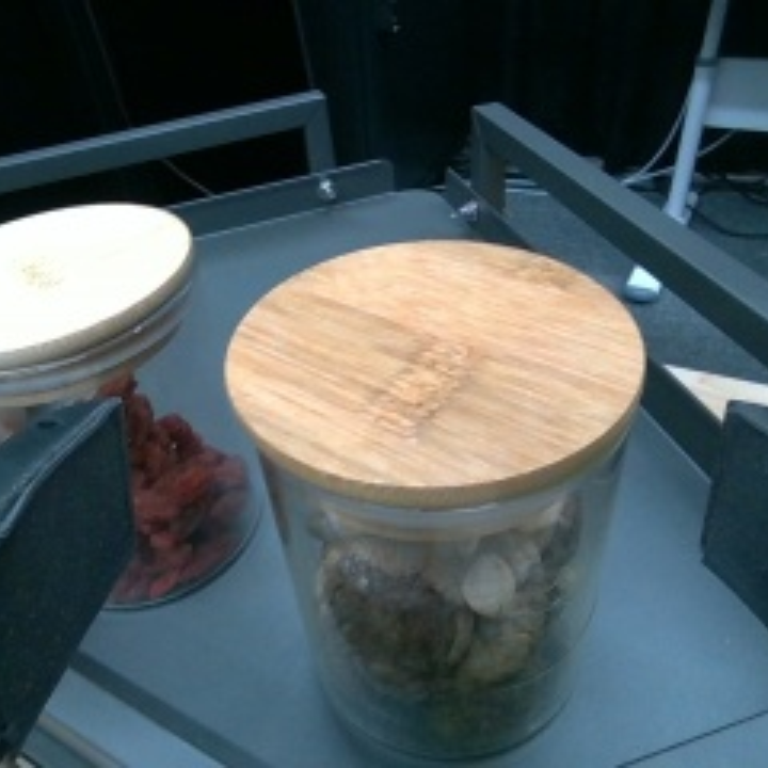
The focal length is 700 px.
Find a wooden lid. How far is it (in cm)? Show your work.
Pixel: (436, 363)
Opposite edges: (228, 374), (641, 374)
Size in pixels = 641 - 228 = 413 px
Real size ≈ 6.4 cm
Depth = focal length · real size / size in pixels = 700 · 6.4 / 413 = 10.8 cm
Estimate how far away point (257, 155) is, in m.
1.649
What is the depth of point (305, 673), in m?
0.166
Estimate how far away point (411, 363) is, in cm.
11.0
